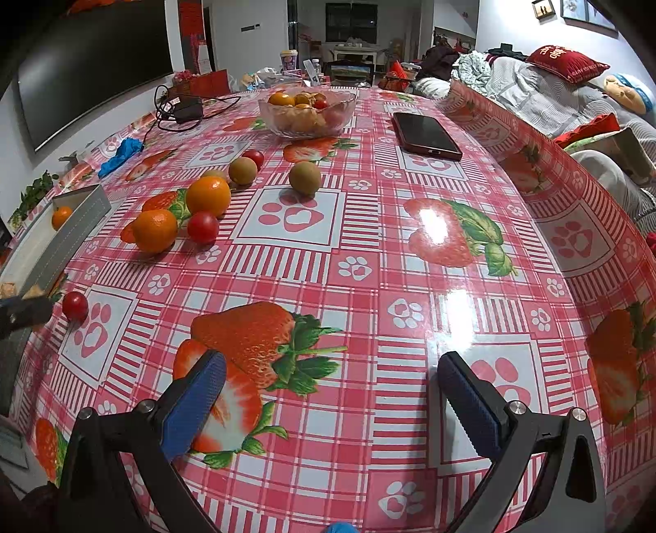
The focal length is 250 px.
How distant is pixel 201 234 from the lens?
147mm

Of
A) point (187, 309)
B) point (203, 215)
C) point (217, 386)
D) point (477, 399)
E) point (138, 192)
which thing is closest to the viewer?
point (477, 399)

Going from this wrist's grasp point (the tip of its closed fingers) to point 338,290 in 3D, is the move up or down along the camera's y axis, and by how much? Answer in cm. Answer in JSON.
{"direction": "up", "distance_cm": 3.1}

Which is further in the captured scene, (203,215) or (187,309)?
(203,215)

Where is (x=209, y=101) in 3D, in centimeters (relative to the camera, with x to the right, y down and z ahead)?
(-33.7, -49.5, 51.2)

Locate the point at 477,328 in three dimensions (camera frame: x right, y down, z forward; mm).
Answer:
(80, 27, 120)

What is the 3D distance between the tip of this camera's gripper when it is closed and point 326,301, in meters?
0.025

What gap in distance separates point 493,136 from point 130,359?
479 mm

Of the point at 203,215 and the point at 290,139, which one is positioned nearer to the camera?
the point at 203,215

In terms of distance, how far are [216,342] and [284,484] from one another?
0.246ft

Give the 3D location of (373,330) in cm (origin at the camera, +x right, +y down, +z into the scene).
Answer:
(2.1, 2.5, 12.2)

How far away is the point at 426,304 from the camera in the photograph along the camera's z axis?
5.14 inches

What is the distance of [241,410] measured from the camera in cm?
9.6

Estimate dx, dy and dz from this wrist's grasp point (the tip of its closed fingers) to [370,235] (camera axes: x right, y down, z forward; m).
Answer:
(0.025, -0.066, 0.034)

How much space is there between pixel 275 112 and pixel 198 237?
188 millimetres

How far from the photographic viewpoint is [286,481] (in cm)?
7.7

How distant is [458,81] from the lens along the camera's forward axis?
37.2 centimetres

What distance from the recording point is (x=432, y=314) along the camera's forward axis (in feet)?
0.417

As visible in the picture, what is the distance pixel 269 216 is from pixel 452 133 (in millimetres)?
326

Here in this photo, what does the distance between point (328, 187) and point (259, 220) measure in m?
0.065

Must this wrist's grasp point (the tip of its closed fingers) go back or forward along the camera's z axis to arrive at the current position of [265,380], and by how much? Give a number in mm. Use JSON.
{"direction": "back", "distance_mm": 24}

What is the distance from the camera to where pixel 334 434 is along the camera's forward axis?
0.300ft

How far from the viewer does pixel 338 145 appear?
256 millimetres

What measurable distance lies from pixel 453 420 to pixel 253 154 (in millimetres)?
251

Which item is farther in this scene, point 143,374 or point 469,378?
point 143,374

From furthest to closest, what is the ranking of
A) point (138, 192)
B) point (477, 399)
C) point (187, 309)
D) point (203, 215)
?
point (138, 192) → point (203, 215) → point (187, 309) → point (477, 399)

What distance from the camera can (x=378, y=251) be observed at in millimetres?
155
